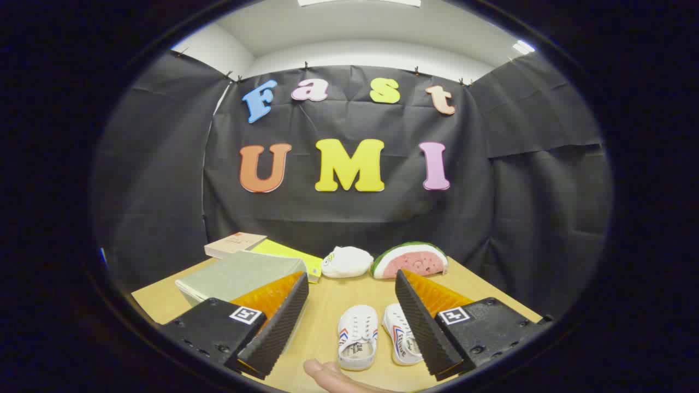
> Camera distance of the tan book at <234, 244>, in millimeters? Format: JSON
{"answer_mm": 519}
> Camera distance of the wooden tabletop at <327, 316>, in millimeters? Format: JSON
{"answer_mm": 350}
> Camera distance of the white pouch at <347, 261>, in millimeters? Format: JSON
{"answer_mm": 572}
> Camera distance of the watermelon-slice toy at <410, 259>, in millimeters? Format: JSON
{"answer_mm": 558}
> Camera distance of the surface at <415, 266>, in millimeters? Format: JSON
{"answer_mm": 557}
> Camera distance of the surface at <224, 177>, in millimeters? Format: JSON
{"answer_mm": 817}
